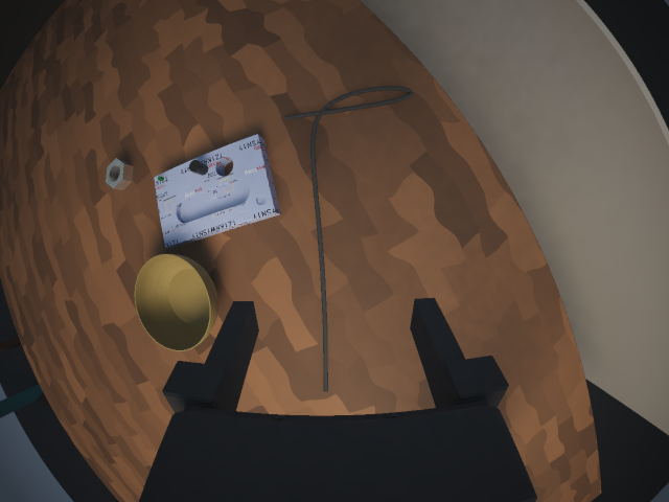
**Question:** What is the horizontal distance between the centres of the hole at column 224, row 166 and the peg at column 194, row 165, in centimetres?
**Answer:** 2.8

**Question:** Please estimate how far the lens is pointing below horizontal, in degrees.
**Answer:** 84

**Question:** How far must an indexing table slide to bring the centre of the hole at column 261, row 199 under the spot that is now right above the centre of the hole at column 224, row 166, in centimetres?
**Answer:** 6.1

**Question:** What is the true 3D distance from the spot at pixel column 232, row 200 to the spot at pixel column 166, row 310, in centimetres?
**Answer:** 16.8

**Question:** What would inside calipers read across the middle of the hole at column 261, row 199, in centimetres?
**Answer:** 1.2

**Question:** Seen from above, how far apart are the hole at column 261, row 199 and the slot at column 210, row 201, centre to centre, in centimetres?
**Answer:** 6.2

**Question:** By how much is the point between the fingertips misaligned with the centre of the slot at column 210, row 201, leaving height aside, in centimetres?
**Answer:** 17.4

